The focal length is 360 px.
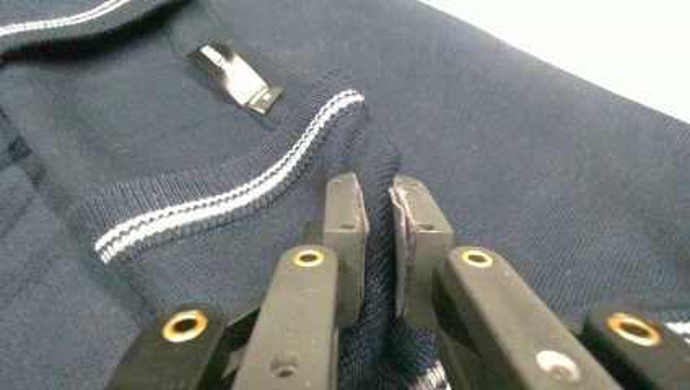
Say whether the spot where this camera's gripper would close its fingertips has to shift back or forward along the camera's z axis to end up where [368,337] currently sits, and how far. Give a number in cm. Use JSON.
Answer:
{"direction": "back", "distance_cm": 2.5}

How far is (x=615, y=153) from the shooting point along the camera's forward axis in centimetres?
14.8

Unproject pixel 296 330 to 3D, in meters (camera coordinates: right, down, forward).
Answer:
(-0.007, 0.021, 0.054)

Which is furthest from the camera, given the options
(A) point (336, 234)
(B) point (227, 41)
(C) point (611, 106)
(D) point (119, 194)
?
(B) point (227, 41)

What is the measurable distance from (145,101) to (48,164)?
0.051m

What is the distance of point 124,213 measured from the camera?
10.9 centimetres

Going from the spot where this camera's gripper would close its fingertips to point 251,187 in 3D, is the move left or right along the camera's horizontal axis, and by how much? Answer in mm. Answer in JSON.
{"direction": "left", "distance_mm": 42}

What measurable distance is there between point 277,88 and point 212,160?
48 mm

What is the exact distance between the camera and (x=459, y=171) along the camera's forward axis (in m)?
0.152

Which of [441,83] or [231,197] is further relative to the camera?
[441,83]

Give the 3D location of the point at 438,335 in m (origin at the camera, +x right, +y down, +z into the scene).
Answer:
(0.020, 0.030, 0.076)

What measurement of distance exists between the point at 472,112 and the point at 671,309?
103mm

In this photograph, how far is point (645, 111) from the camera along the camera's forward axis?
0.502 feet

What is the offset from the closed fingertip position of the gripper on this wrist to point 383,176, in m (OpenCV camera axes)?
(0.004, -0.013, 0.005)

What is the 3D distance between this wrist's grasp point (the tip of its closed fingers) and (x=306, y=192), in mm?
28

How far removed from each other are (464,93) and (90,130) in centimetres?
17.4

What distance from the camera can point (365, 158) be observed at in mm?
130

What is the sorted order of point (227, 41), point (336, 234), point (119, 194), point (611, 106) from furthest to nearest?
point (227, 41), point (611, 106), point (119, 194), point (336, 234)

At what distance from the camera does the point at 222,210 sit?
0.389 ft

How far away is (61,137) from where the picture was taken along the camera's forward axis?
0.144 m

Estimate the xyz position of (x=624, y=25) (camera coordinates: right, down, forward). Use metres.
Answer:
(0.194, -0.118, 0.244)

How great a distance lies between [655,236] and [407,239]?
11.2cm

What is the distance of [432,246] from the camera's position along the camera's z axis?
80mm

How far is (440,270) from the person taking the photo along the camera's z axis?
0.255 feet

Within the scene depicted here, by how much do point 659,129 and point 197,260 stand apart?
0.617 feet

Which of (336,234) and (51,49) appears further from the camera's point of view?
(51,49)

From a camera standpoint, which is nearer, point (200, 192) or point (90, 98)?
point (200, 192)
